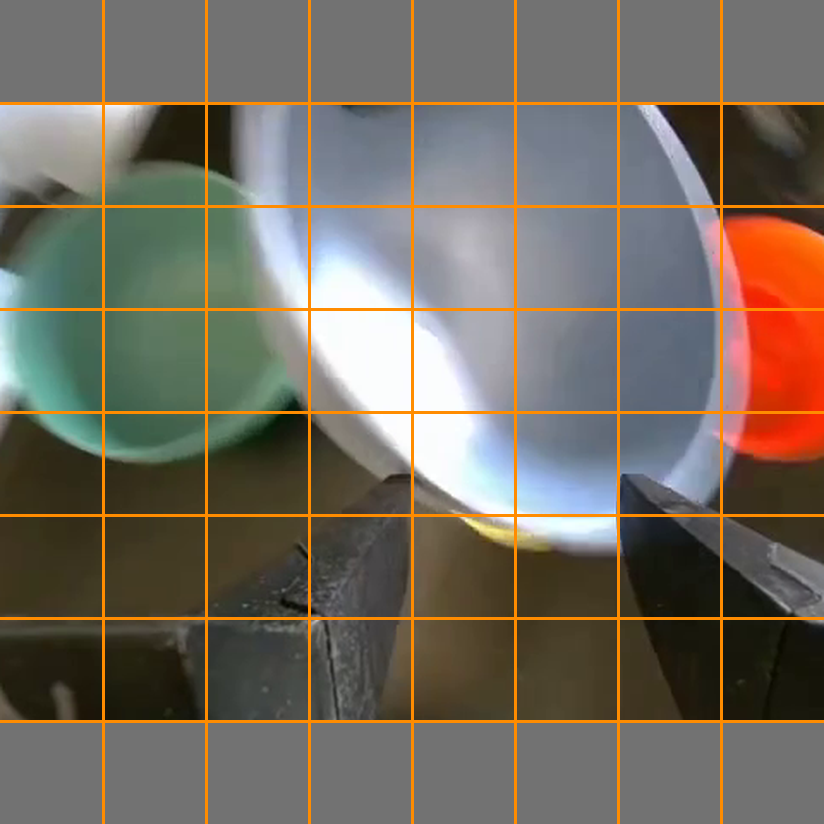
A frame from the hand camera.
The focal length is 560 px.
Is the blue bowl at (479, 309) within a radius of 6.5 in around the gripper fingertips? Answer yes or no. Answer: Yes
